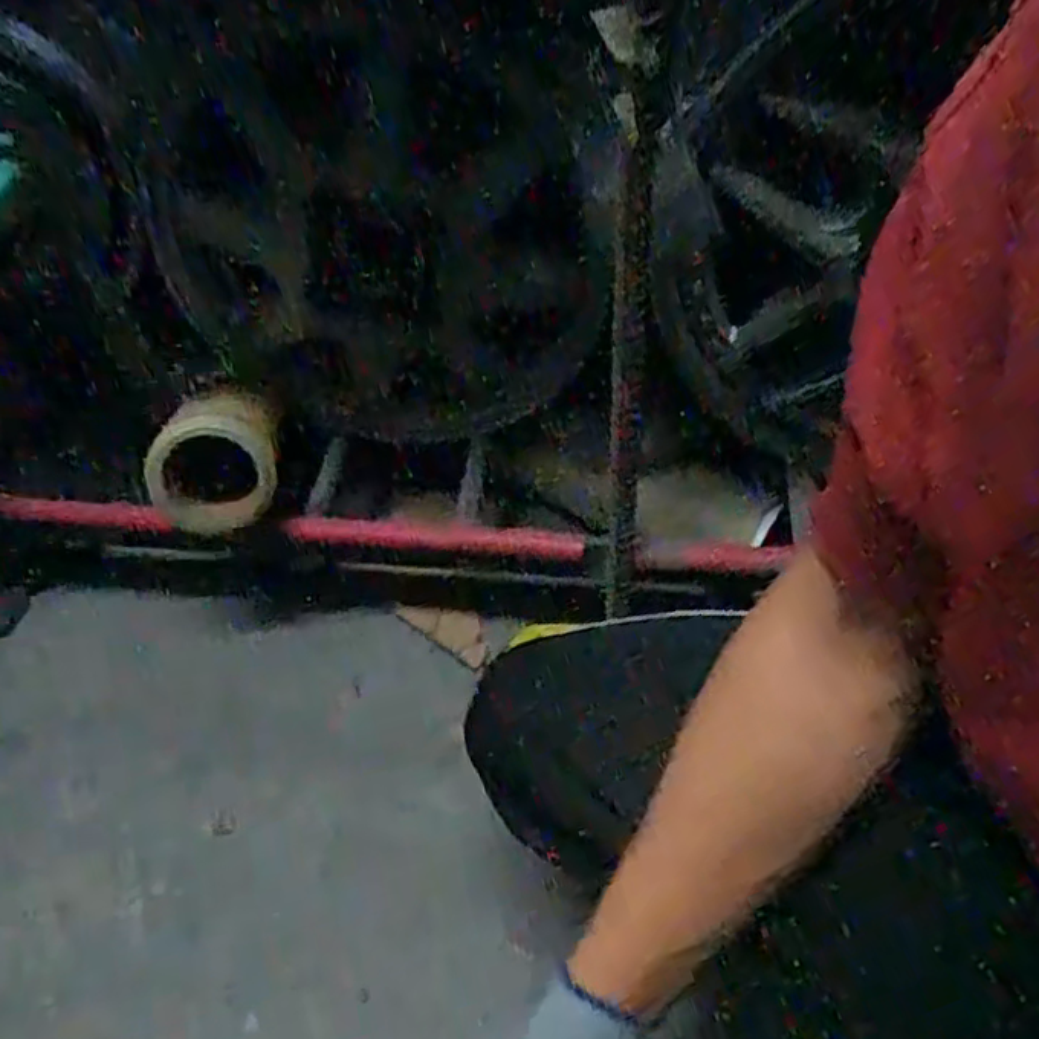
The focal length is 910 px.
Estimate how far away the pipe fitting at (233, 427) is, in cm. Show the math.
Endpoints: (213, 389), (213, 535)
True span ≈ 12.4 cm
Span in pixels = 535 - 389 = 146 px
Distance from the camera = focal length · true span / span in pixels = 910 · 12.4 / 146 = 77.3 cm
